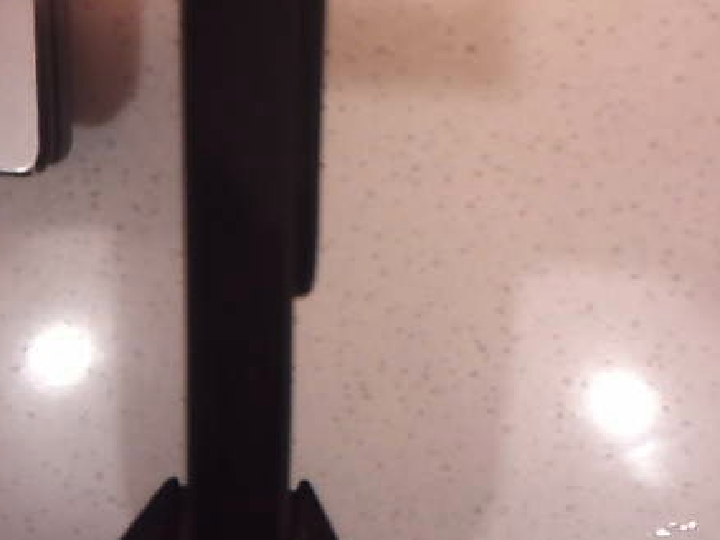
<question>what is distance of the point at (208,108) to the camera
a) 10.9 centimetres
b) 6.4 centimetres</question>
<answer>b) 6.4 centimetres</answer>
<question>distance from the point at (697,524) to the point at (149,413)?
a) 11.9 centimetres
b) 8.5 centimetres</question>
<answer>a) 11.9 centimetres</answer>
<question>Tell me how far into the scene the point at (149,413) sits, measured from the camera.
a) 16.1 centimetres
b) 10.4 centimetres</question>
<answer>a) 16.1 centimetres</answer>
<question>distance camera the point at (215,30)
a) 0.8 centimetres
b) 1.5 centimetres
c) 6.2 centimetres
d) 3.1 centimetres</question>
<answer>c) 6.2 centimetres</answer>
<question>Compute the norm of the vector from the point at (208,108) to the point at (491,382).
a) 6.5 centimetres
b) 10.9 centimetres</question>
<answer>b) 10.9 centimetres</answer>
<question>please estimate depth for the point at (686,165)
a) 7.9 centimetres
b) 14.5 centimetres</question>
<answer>b) 14.5 centimetres</answer>
